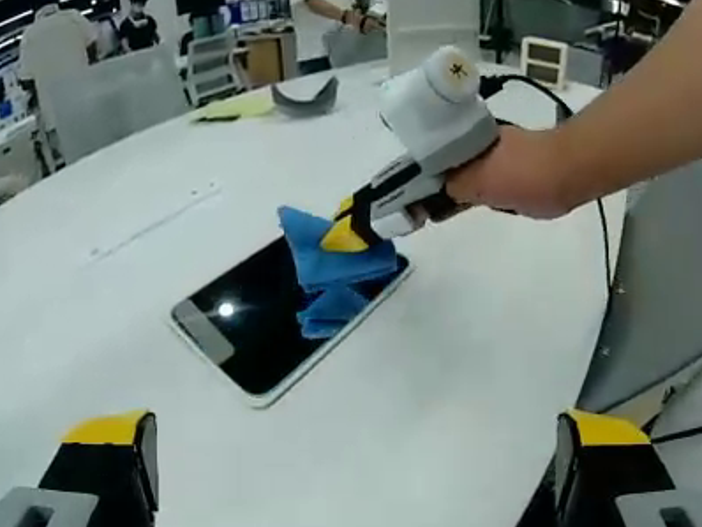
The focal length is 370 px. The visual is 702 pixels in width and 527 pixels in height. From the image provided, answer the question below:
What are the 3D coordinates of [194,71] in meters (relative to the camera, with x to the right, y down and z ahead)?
(-1.260, -1.543, 2.541)

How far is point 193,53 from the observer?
246.1 cm

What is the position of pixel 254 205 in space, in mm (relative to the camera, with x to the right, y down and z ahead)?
(-143, -87, 542)

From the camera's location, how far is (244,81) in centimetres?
307.7

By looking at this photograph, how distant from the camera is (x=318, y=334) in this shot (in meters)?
0.34

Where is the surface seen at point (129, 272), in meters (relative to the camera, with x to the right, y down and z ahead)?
(-0.290, 0.013, 0.430)

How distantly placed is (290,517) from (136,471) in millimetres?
188

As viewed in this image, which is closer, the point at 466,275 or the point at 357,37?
the point at 466,275

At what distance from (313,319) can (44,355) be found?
1.070ft

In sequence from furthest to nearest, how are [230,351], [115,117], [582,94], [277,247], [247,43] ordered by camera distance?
[247,43]
[582,94]
[115,117]
[277,247]
[230,351]

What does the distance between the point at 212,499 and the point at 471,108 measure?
33.1cm

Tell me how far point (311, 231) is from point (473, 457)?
23.8 cm

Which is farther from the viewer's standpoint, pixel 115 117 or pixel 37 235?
pixel 115 117

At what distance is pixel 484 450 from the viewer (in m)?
0.25

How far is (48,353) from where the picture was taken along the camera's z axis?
319 millimetres

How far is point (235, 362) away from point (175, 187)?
428 mm

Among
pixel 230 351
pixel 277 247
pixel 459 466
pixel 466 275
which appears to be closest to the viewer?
pixel 459 466

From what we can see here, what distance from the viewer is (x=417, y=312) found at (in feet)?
1.19

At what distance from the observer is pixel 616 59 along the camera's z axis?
3394 millimetres

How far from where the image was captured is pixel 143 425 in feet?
0.30

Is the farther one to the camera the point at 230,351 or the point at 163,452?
the point at 230,351

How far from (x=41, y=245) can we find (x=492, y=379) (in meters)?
0.71

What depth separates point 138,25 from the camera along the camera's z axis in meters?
2.94
